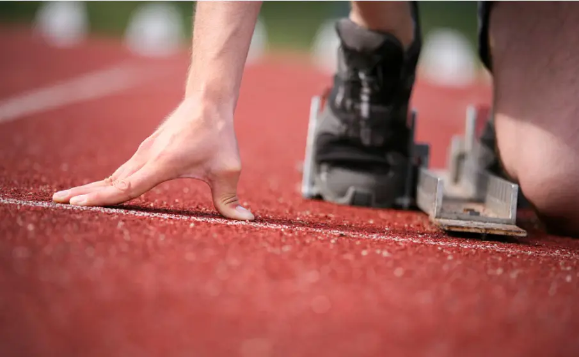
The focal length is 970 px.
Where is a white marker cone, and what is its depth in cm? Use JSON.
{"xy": [448, 59], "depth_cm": 500.4}
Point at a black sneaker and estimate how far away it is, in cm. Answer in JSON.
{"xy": [366, 119], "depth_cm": 106.7}
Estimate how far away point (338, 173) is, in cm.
108.4
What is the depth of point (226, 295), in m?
0.709
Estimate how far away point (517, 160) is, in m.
1.008
